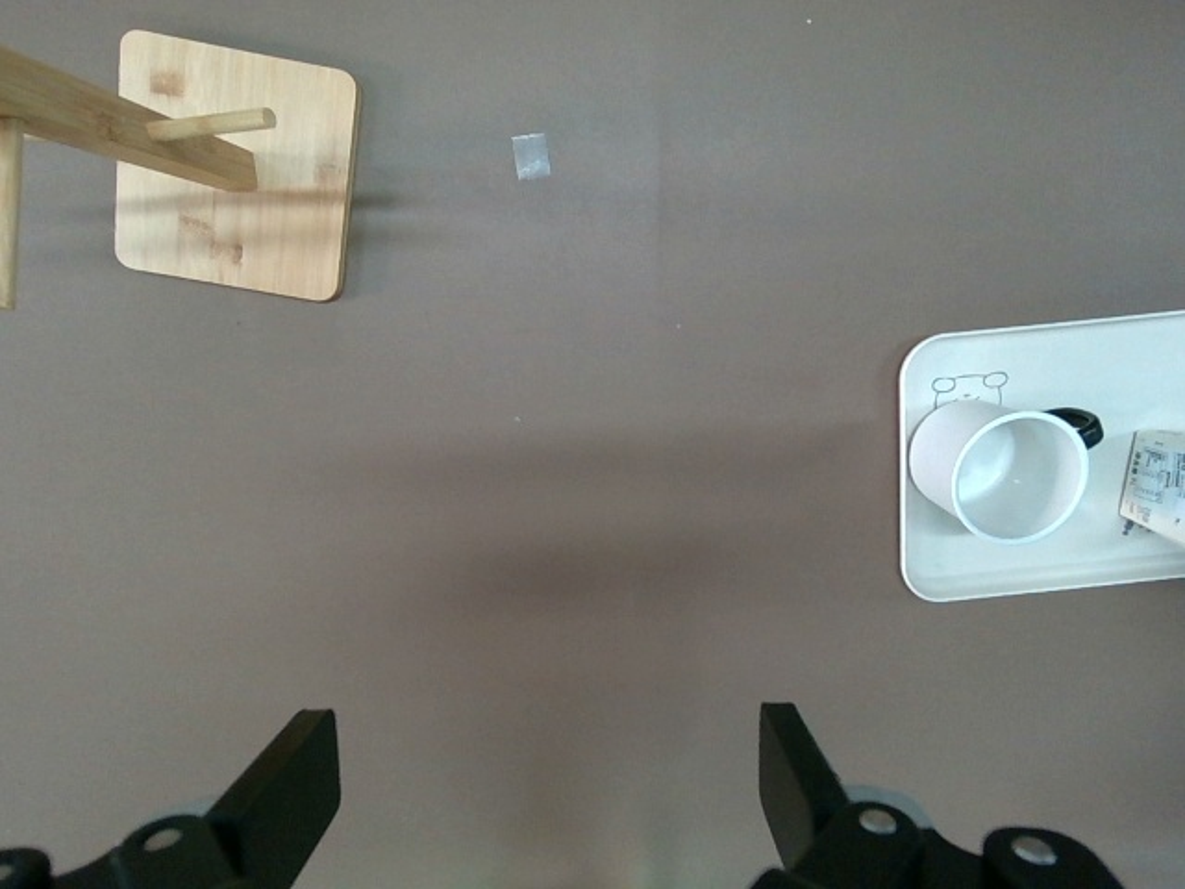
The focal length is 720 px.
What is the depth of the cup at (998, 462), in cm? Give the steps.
Real size: about 9.7 cm
Edges: (990, 540), (1004, 406)
Size in pixels = sqrt((1004 - 990)^2 + (540 - 406)^2) = 135 px
Distance from the camera = focal length * real size / size in pixels = 720 * 9.7 / 135 = 51.7 cm
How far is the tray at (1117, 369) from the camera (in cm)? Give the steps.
Real size: about 22.1 cm
Edges: (1031, 327), (1056, 589)
Size in pixels = sqrt((1056 - 1031)^2 + (589 - 327)^2) = 263 px
Distance from the camera = focal length * real size / size in pixels = 720 * 22.1 / 263 = 60.5 cm
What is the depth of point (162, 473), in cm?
56.2
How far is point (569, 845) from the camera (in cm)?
64.1
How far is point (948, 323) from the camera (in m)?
0.549
